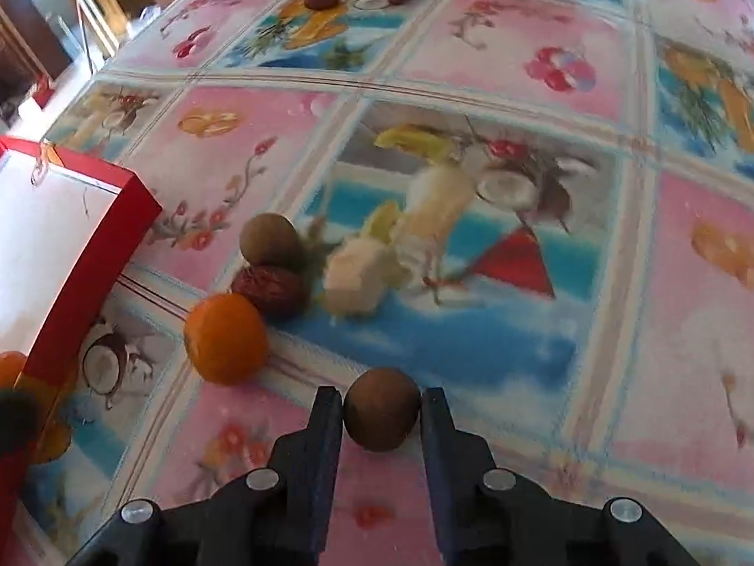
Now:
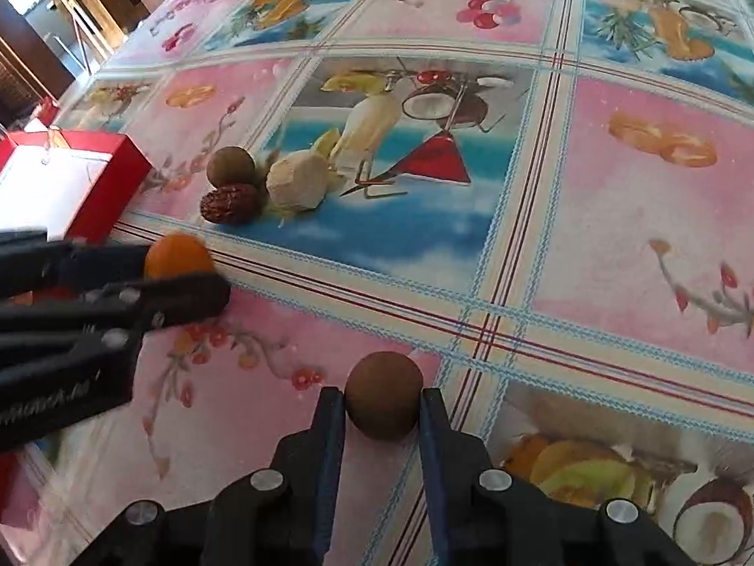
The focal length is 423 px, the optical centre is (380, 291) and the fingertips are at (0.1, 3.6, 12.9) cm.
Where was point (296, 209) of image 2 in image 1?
[355, 312]
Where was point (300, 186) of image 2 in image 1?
[367, 292]
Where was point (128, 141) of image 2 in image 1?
[136, 178]
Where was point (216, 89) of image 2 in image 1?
[240, 119]
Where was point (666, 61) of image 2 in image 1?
[738, 154]
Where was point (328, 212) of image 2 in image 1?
[391, 317]
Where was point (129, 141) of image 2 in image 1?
[137, 178]
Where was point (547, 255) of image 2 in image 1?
[629, 392]
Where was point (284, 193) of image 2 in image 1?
[348, 299]
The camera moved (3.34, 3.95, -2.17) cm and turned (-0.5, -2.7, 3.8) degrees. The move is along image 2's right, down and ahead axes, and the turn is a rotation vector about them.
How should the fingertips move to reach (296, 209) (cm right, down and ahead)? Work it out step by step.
Same point in image 1: (355, 312)
Lens distortion: small
With the camera's turn undone = (355, 312) rotated by (0.5, 2.7, -3.8) degrees = (376, 309)
Shift in y = 309 - 209 = 100 px
Pixels from centre = 309 - 291 = 18 px
Depth = (focal length * move down - pixels from centre * move ahead) / shift = (423 * 3.95 - 18 * (-2.17)) / 100 = (1670.85 - (-39.06)) / 100 = 1709.91 / 100 = 17.1 cm
Right of the camera = (x - centre x) * depth / focal length = (296 - 380) * 17.1 / 423 = -3.4 cm
Down from the camera = (y - centre y) * depth / focal length = (209 - 291) * 17.1 / 423 = -3.3 cm
From the fingertips = (right, down, depth) - fingertips = (-3.4, -3.3, 17.1) - (0.1, 3.6, 12.9) = (-3.5, -6.9, 4.2) cm
Between the fingers? no
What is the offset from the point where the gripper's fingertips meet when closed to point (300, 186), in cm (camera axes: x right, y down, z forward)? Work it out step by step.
Same point in image 1: (367, 292)
Lens distortion: small
With the camera's turn undone = (367, 292) rotated by (0.5, 2.7, -3.8) degrees = (387, 289)
Shift in y = 289 - 186 = 103 px
Pixels from centre = 289 - 291 = -2 px
Depth = (focal length * move down - pixels from centre * move ahead) / shift = (423 * 3.95 - (-2) * (-2.17)) / 103 = (1670.85 - 4.34) / 103 = 1666.51 / 103 = 16.2 cm
Right of the camera: about -3.2 cm
Down from the camera: about -4.1 cm
From the fingertips = (right, down, depth) - fingertips = (-3.2, -4.1, 16.2) - (0.1, 3.6, 12.9) = (-3.3, -7.7, 3.3) cm
Between the fingers? no
